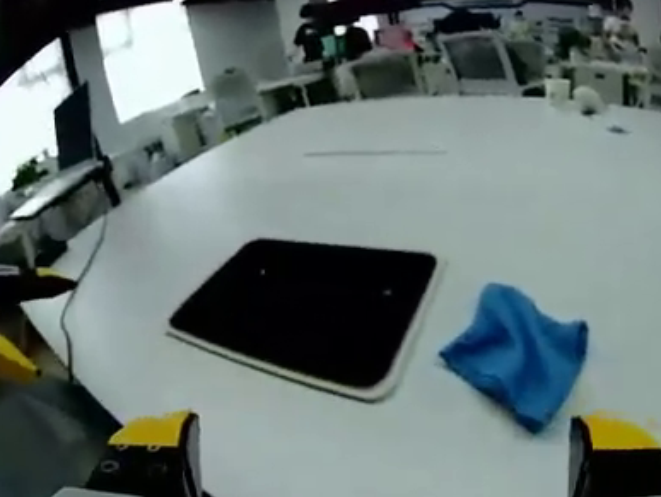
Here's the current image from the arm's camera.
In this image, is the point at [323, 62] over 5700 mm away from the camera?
No
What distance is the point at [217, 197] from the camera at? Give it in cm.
62.1
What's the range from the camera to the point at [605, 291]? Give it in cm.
23.1
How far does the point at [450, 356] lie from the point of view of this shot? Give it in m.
0.215
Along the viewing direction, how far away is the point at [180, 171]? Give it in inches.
35.4
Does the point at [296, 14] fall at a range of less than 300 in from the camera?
Yes
